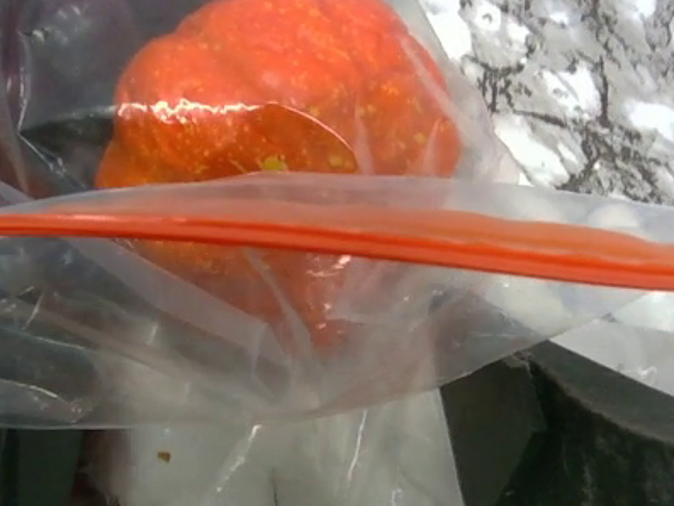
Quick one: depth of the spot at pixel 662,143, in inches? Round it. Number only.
8

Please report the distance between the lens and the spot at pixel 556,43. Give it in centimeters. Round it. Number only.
21

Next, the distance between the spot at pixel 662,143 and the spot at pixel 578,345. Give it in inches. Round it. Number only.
3

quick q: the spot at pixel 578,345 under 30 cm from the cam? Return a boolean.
True

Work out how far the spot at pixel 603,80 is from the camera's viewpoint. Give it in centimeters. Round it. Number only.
20

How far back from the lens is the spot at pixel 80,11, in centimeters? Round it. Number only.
13

